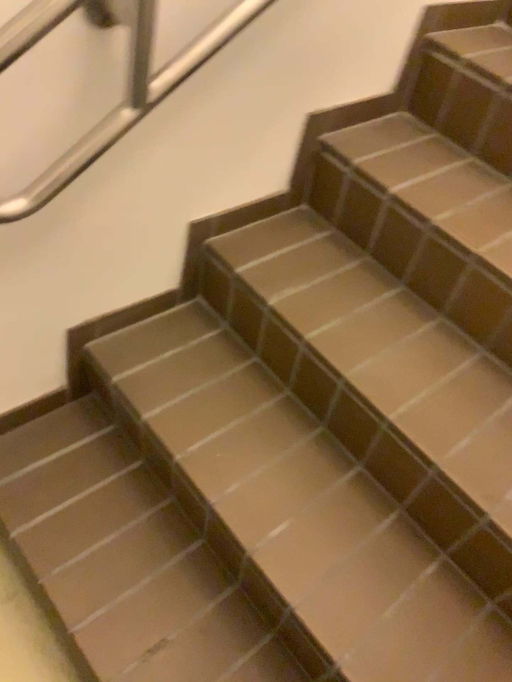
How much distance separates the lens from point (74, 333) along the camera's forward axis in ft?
3.77

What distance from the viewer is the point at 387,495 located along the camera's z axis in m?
1.07

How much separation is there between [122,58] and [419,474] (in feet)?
2.63

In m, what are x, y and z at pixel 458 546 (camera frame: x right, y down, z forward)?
(0.35, 0.36, 0.98)

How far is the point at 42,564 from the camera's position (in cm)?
106

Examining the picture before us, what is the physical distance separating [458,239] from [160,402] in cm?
66

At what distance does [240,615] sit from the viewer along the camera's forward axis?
1053 mm

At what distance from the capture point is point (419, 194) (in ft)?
3.81

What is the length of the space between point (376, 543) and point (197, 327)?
59cm

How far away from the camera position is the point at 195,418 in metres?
1.12

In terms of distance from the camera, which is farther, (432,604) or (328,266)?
(328,266)

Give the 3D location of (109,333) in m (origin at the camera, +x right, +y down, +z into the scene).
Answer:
(-0.31, 0.00, 1.21)

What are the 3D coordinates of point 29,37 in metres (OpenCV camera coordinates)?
(-0.26, -0.34, 0.65)

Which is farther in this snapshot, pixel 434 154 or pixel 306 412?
pixel 434 154

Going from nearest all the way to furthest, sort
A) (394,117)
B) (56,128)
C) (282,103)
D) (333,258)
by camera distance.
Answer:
1. (56,128)
2. (282,103)
3. (333,258)
4. (394,117)

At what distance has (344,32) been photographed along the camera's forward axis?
1045 mm

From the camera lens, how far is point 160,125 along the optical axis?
956mm

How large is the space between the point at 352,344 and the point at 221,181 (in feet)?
1.33

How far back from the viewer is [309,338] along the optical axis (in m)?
1.09

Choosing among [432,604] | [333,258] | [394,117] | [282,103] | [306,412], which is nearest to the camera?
[432,604]

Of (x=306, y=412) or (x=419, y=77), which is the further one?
(x=419, y=77)

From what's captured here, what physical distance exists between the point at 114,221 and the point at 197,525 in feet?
1.98

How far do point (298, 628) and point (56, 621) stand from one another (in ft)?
1.43
